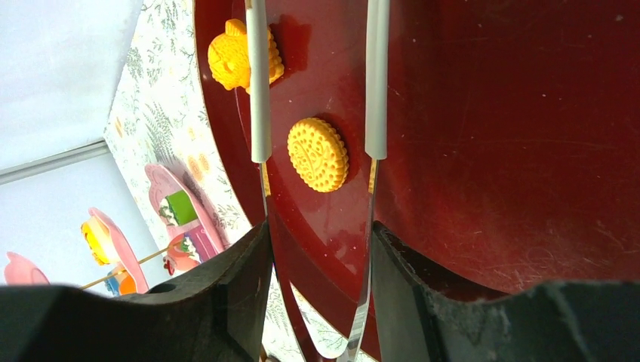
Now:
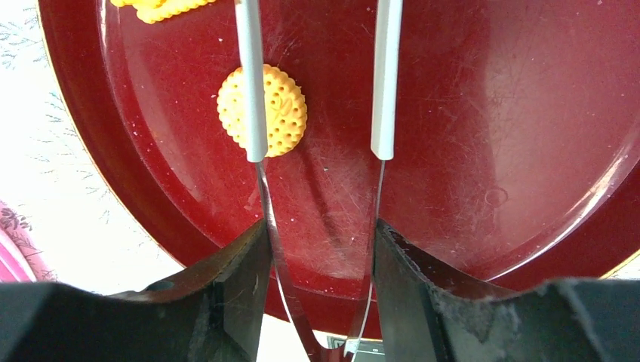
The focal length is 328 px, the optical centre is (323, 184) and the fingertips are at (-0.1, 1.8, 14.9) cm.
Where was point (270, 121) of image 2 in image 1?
[318, 164]
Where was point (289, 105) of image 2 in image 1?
[327, 150]
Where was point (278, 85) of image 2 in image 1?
[319, 135]
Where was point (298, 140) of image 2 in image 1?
[341, 180]
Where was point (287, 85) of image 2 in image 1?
[325, 134]
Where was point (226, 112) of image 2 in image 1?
[293, 156]
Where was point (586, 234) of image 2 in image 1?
out of view
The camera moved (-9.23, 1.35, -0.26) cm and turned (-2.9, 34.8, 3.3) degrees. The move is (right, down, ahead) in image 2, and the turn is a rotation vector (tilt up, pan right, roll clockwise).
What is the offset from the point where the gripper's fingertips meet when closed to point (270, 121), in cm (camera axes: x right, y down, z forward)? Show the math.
Match in image 1: (318, 164)
Lens distortion: small
Corrected for the turn = (318, 164) rotated by (2.9, -34.8, -3.3) degrees = (85, 147)
Parallax in x = 85 - 270 = -185 px
Pixels from centre = 85 - 323 = -238 px
Depth = (focal length * move right - pixels from centre * move ahead) / parallax = (328 * (-9.23) - (-238) * (-0.26)) / (-185) = (-3027.44 - 61.88) / (-185) = -3089.32 / (-185) = 16.7 cm
Right of the camera = (x - centre x) * depth / focal length = (270 - 323) * 16.7 / 328 = -2.7 cm
Down from the camera = (y - centre y) * depth / focal length = (121 - 184) * 16.7 / 328 = -3.2 cm
Offset = (right, down, depth) - fingertips = (-2.7, -3.2, 16.7) - (-0.1, 1.8, 14.9) = (-2.6, -5.0, 1.8) cm
Between the fingers? no
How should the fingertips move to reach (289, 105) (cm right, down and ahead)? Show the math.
Match in image 1: (327, 150)
Lens distortion: small
Corrected for the turn = (327, 150) rotated by (2.9, -34.8, -3.3) degrees = (97, 130)
Parallax in x = 97 - 289 = -192 px
Pixels from centre = 97 - 323 = -226 px
Depth = (focal length * move right - pixels from centre * move ahead) / parallax = (328 * (-9.23) - (-226) * (-0.26)) / (-192) = (-3027.44 - 58.76) / (-192) = -3086.2 / (-192) = 16.1 cm
Right of the camera = (x - centre x) * depth / focal length = (289 - 323) * 16.1 / 328 = -1.7 cm
Down from the camera = (y - centre y) * depth / focal length = (105 - 184) * 16.1 / 328 = -3.9 cm
Offset = (right, down, depth) - fingertips = (-1.7, -3.9, 16.1) - (-0.1, 1.8, 14.9) = (-1.6, -5.7, 1.2) cm
Between the fingers? no
